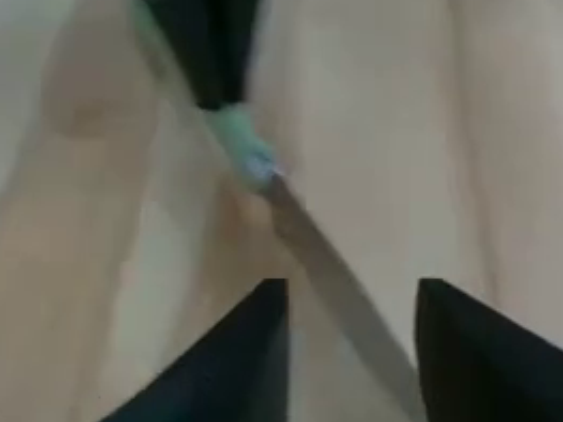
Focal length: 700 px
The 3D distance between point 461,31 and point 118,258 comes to fifteen centimetres.
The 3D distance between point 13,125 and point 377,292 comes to thirteen centimetres.
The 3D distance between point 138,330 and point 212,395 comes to eleven centimetres.
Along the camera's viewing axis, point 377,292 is eighteen centimetres out.
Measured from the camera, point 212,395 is seven centimetres away.
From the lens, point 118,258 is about nineteen centimetres away.
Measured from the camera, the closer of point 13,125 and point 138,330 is point 138,330.
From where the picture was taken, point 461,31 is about twenty-five centimetres away.
